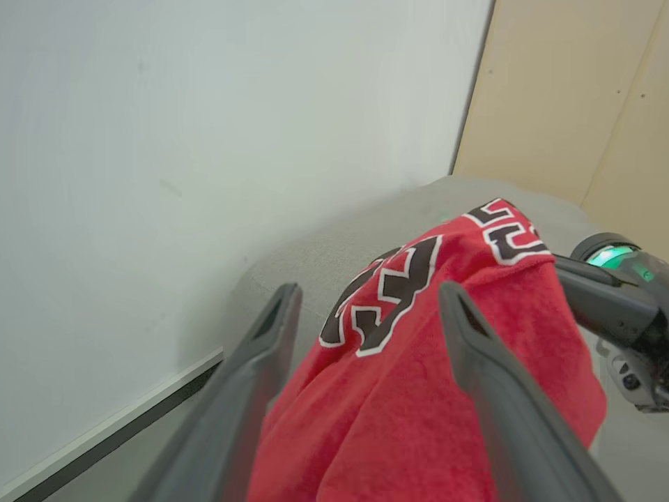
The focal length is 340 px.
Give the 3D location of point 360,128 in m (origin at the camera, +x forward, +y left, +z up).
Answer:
(0.922, -0.072, 0.329)

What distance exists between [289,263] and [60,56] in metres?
0.387

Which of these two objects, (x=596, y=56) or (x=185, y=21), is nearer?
(x=185, y=21)

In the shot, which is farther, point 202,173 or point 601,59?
point 601,59

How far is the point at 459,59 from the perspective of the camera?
135.7 centimetres

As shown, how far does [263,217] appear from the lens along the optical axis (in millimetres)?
740

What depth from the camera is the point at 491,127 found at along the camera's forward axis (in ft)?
4.757

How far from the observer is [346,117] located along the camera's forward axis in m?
0.861

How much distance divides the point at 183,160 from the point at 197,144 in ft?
0.114

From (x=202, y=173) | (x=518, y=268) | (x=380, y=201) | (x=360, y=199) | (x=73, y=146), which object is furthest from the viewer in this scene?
(x=380, y=201)

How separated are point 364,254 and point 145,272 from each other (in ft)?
1.166

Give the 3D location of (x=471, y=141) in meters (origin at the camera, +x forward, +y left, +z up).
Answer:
(1.514, -0.622, 0.500)

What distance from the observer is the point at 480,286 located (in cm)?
13.6

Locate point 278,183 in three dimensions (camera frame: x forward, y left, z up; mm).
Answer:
(745, 118, 145)

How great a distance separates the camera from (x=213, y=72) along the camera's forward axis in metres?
0.546

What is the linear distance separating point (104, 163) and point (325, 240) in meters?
0.361

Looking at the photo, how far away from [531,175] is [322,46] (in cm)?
113.0

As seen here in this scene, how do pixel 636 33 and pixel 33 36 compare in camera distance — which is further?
pixel 636 33

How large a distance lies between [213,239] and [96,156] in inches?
9.25

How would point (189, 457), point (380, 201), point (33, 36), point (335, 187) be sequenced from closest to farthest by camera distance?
point (189, 457)
point (33, 36)
point (335, 187)
point (380, 201)

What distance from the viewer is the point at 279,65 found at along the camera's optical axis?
2.103 feet

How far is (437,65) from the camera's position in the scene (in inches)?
47.36

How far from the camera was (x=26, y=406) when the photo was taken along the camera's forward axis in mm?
465
